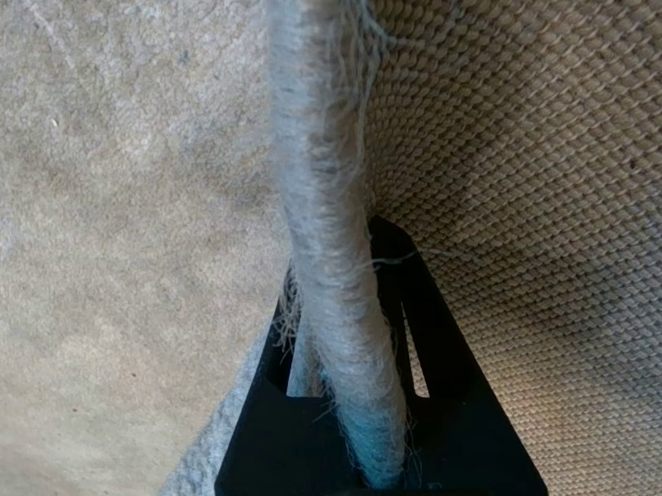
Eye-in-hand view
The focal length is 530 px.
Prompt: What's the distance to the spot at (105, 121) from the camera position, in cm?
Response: 23.6 cm.

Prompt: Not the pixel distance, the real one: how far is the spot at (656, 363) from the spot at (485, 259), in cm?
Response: 8.7 cm.

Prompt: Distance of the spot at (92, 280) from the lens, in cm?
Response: 31.8 cm.

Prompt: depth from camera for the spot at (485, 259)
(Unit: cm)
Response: 21.0 cm.

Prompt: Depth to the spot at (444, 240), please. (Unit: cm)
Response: 20.7 cm.

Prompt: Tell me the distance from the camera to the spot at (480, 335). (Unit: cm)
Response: 23.0 cm.

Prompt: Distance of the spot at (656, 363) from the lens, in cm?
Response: 22.3 cm.

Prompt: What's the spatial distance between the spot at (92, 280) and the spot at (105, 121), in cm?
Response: 12.1 cm.

